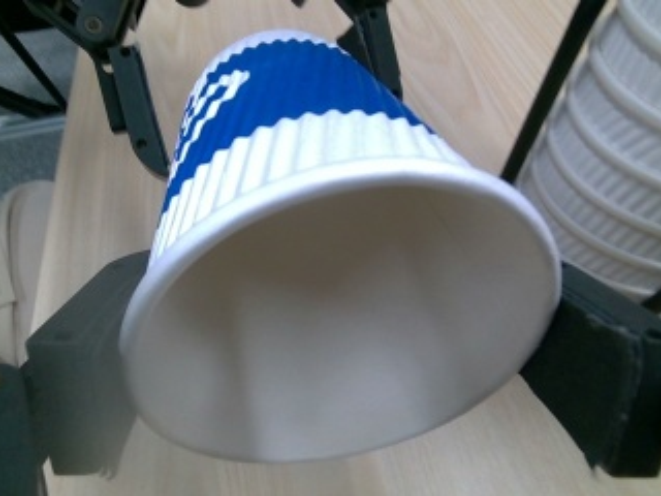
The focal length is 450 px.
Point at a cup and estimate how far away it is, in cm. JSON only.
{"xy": [343, 302], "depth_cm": 9.4}
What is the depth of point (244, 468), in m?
0.17
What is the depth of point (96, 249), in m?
0.23
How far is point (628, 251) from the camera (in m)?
0.14
